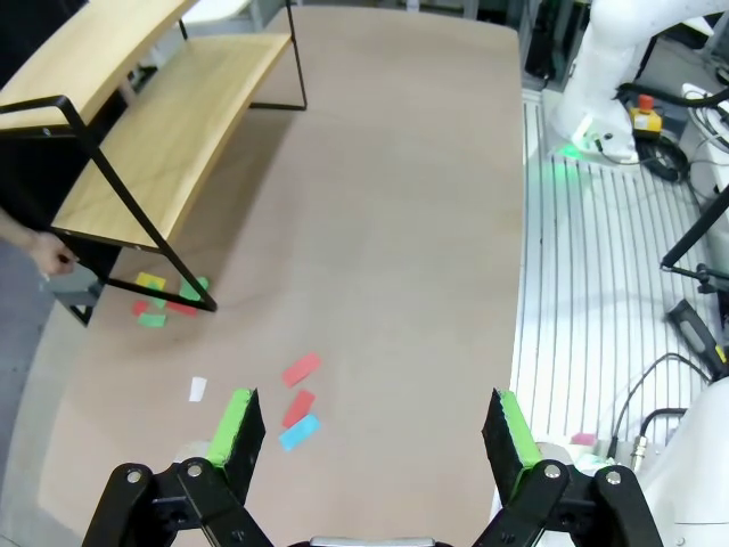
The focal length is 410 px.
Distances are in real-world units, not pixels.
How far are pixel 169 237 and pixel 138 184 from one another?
10.3 cm

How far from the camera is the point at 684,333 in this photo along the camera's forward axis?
0.62 metres

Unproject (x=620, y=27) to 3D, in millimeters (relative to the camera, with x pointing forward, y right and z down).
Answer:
(567, 470, -470)

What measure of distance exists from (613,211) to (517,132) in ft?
0.97

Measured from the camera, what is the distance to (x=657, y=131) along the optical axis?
2.643ft

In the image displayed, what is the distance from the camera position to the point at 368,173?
63.0 centimetres

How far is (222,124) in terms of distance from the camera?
0.47 metres

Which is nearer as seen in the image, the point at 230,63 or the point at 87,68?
the point at 87,68

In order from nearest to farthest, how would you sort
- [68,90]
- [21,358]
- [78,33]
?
[68,90] < [78,33] < [21,358]

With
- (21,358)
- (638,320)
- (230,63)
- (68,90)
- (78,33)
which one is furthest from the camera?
(21,358)

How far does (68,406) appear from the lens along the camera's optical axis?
465 mm

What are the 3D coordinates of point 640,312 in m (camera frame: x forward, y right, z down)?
(0.660, 0.511, 0.064)

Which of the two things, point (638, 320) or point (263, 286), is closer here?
point (263, 286)

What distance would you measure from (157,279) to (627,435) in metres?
0.78

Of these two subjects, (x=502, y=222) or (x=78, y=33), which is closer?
(x=78, y=33)

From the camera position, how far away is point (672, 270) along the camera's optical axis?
594 millimetres

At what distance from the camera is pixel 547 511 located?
0.08 m

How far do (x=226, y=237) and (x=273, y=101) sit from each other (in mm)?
310

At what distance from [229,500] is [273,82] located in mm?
821

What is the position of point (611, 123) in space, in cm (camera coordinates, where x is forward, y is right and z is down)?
(77.1, 54.3, -34.8)

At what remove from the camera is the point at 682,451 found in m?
0.28

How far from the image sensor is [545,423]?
23.03 inches

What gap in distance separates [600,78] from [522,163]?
31.8 cm
